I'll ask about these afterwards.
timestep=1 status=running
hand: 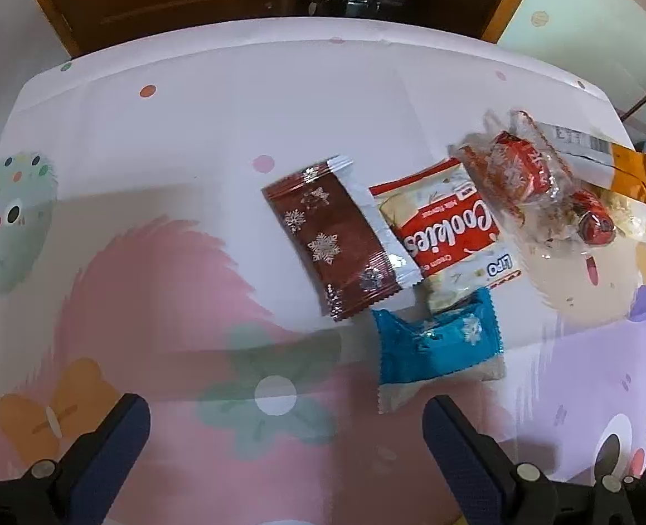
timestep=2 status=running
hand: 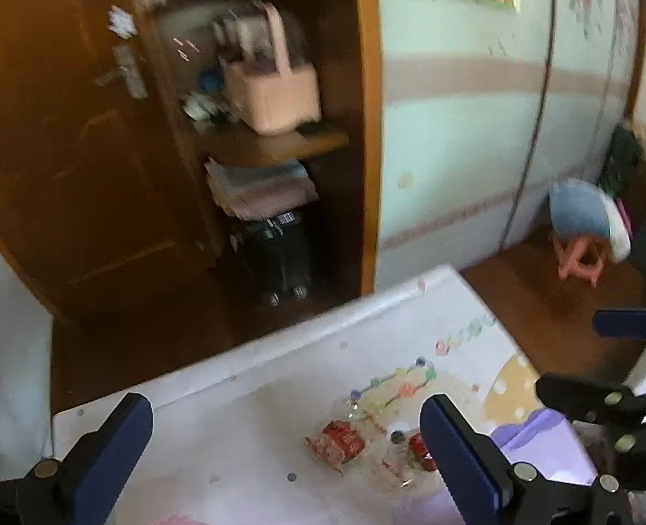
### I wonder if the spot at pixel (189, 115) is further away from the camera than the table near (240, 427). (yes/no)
yes

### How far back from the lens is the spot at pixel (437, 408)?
roughly 10 centimeters

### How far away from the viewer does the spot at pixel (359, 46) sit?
roughly 58 centimeters

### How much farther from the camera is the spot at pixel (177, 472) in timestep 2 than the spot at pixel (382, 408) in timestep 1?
17 centimeters

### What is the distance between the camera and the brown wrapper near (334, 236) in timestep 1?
roughly 17 centimeters

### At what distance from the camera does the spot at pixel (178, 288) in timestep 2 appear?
roughly 140 centimeters

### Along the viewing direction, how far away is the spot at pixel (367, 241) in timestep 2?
roughly 95 centimeters

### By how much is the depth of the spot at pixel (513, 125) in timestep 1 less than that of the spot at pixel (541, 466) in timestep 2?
8 centimeters

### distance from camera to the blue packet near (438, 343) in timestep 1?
roughly 15 centimeters

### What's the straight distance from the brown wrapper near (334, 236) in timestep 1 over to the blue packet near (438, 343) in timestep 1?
roughly 7 centimeters

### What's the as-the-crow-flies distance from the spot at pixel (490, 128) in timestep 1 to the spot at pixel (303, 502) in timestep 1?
roughly 28 centimeters

